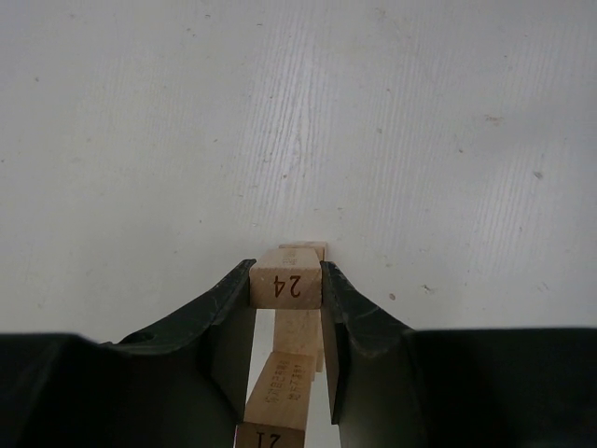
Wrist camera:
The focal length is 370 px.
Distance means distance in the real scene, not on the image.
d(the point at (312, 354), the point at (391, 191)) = 14.3 centimeters
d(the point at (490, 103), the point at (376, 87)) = 8.7 centimeters
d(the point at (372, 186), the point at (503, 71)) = 13.2 centimeters
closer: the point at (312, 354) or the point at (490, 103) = the point at (312, 354)
